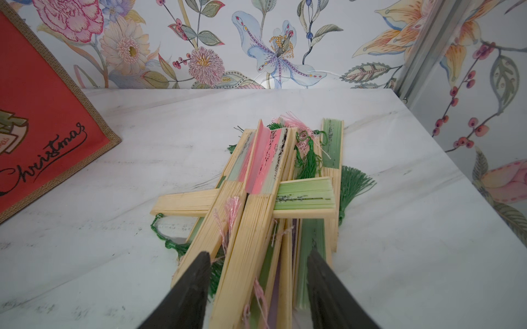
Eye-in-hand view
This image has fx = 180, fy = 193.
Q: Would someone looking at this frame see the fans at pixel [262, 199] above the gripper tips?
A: yes
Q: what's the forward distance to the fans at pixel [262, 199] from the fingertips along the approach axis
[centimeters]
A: 7.9
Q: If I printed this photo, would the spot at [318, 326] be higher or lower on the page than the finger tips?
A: lower
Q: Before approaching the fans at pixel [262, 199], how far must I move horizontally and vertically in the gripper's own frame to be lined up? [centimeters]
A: 0.3 to the right, then 2.4 down
